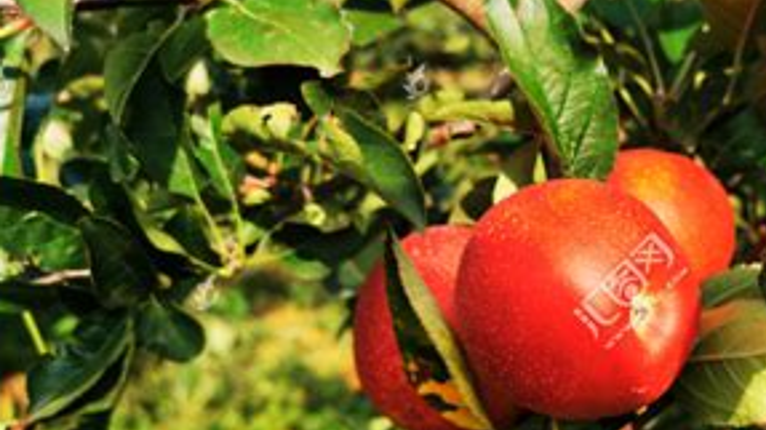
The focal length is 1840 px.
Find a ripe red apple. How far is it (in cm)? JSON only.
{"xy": [577, 300], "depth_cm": 53.9}
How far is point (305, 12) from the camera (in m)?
0.639
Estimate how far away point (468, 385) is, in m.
0.557
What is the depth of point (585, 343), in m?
0.538
